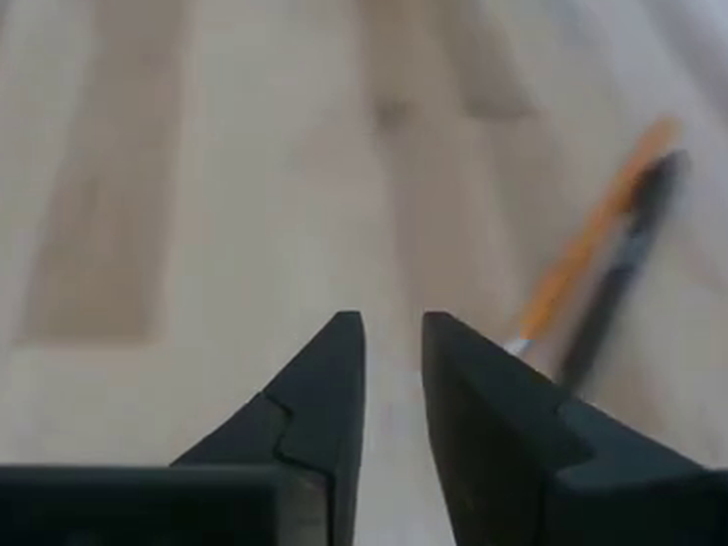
[request] Relative to my fingertips, how far to the side is the orange pencil seen at column 556, row 286, in cm? Positive means right.
[reply] 7.3
[request] How far must you still advance to be level with the orange pencil seen at column 556, row 286, in cm?
[reply] 12.3
